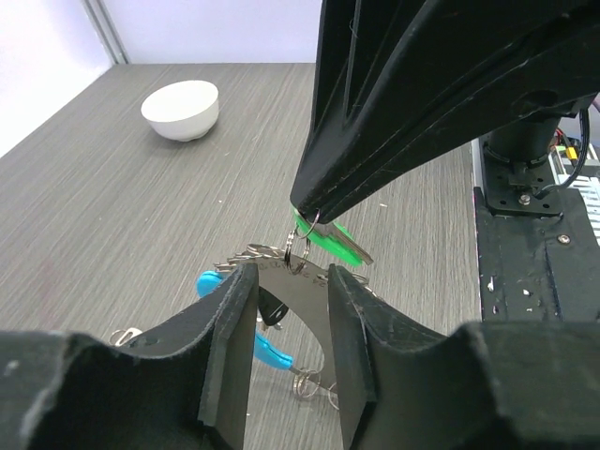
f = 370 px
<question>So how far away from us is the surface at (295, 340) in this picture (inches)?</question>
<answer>12.4 inches.</answer>
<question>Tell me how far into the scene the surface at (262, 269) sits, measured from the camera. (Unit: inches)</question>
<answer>6.5 inches.</answer>
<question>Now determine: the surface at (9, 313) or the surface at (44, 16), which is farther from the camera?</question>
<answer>The surface at (44, 16).</answer>
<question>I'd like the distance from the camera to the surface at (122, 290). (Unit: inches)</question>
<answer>14.7 inches.</answer>
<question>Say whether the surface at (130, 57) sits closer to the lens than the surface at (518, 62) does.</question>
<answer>No.</answer>
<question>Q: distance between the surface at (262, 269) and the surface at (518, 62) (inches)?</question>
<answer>4.8 inches.</answer>
